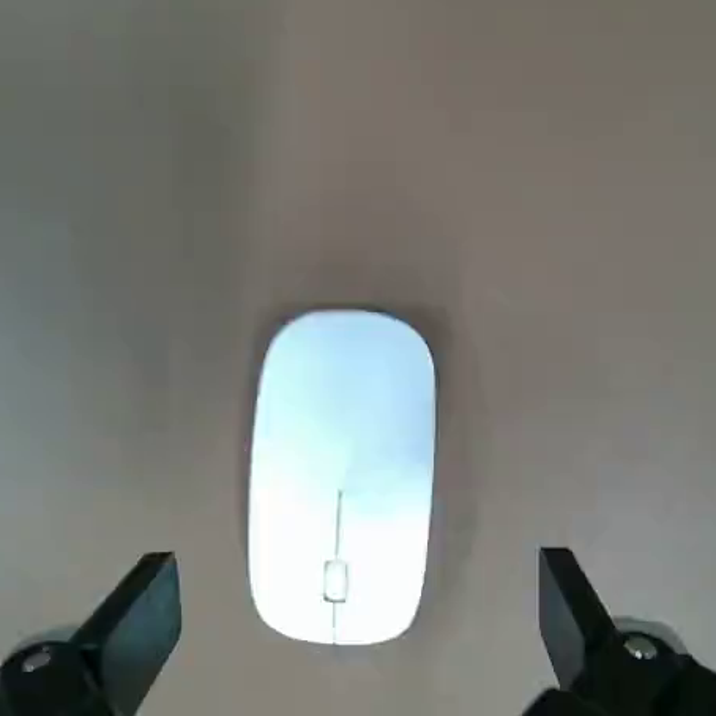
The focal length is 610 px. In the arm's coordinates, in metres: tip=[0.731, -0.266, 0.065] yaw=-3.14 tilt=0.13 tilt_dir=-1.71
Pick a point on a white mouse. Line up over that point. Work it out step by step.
White mouse: at (344, 473)
Where the gripper would land: (369, 509)
Error right in the image ~ -0.008 m
Error up in the image ~ 0.011 m
Image right, in the arm's axes = (cos(yaw), sin(yaw)) = (cos(-3.14), sin(-3.14)) = (-1.000, -0.002)
Image up, in the arm's axes = (-sin(yaw), cos(yaw)) = (0.002, -1.000)
Move = error right * image right + error up * image up = -0.008 * (-1.000, -0.002) + 0.011 * (0.002, -1.000) = (0.008, -0.011) m
Goal = tip + move = (0.731, -0.266) + (0.008, -0.011) = (0.739, -0.277) m
Distance to move = sqrt(0.008**2 + (-0.011)**2) = 0.014 m
Lined up before moving (within 0.02 m)? 0.014 < 0.02, so yes
